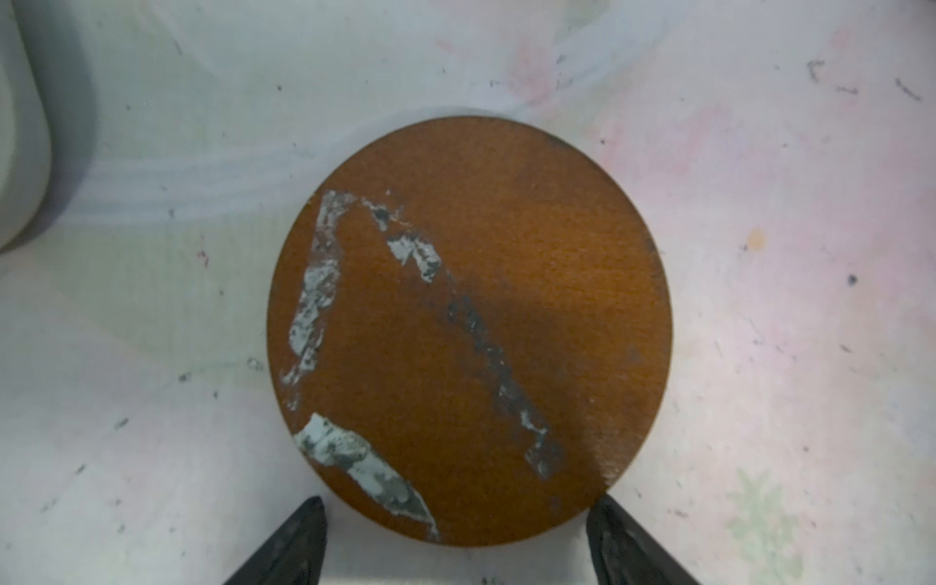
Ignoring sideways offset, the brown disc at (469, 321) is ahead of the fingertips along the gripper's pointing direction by 2cm.
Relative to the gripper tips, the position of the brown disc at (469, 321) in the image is higher.
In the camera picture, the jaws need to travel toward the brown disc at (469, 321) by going up.
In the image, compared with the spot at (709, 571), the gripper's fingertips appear higher.
